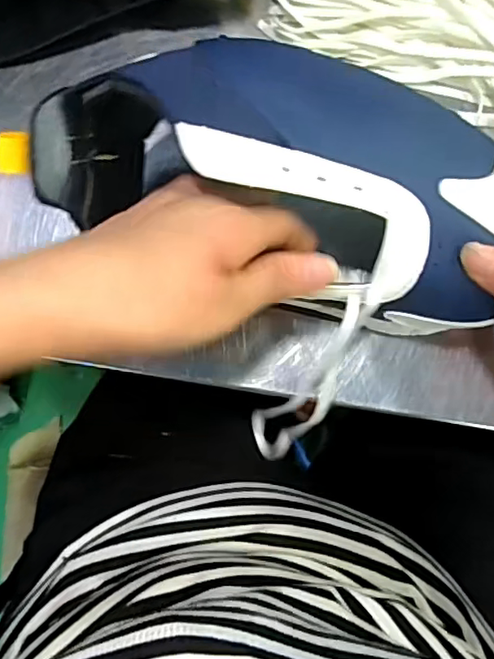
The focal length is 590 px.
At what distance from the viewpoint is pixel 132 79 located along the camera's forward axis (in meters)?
0.25

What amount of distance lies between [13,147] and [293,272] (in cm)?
13.0

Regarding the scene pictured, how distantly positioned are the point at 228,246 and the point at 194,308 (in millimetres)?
30

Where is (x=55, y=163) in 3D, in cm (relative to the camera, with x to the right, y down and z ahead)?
(-8.6, -7.5, 26.5)

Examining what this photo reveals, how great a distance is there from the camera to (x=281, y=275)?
25.0 cm

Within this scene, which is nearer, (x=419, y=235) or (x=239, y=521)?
(x=419, y=235)

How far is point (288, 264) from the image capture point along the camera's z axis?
0.830 ft

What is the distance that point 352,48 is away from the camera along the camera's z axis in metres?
0.35

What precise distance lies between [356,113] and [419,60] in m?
0.12

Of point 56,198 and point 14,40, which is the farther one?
point 14,40

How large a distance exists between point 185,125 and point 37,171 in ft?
0.22

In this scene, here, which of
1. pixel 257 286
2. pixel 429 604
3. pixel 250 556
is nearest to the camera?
pixel 257 286

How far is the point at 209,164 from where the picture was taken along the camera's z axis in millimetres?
240

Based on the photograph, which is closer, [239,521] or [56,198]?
[56,198]

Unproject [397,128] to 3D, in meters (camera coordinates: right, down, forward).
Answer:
(0.071, -0.095, 0.269)

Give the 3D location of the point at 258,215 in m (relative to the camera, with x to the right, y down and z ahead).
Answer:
(0.005, -0.050, 0.253)

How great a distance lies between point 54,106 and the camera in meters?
0.26

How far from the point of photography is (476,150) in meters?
0.27

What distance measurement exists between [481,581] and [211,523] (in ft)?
0.72

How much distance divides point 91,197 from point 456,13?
0.24m

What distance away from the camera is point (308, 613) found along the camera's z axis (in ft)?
0.80

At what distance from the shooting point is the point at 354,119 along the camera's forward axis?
0.871ft

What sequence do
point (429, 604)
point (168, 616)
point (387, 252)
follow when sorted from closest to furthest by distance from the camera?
1. point (168, 616)
2. point (387, 252)
3. point (429, 604)
